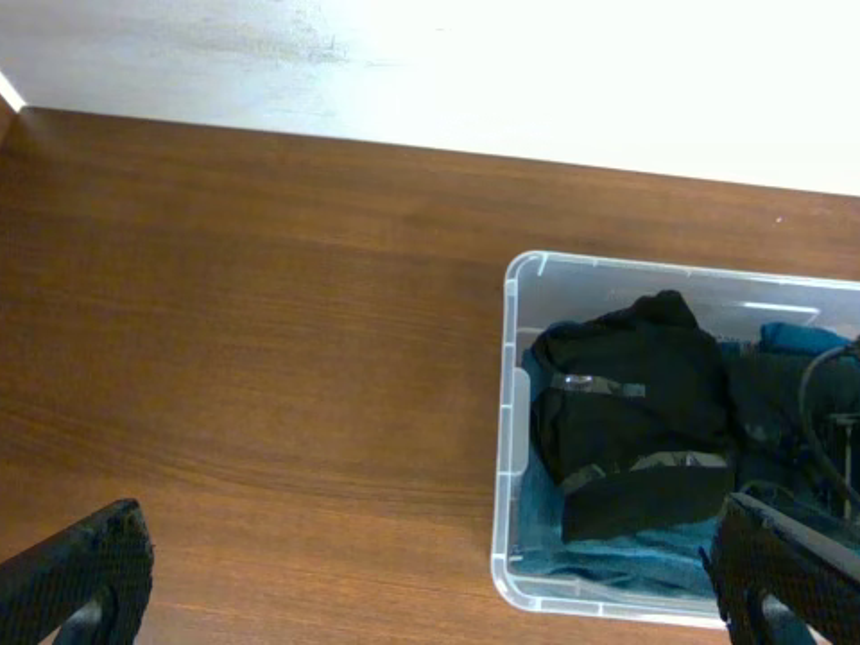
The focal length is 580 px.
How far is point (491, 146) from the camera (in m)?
0.693
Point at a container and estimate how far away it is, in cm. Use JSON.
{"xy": [561, 287], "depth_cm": 52.9}
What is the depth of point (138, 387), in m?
0.580
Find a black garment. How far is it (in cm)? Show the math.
Pixel: (636, 414)
Edge pixels: (610, 314), (651, 527)
Apparent size = √((651 - 610)² + (527 - 314)²) = 217 px
Physical size ≈ 17.0 cm
Distance = focal length · physical size / apparent size = 580 · 17.0 / 217 = 45.4 cm
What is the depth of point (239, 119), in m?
0.699
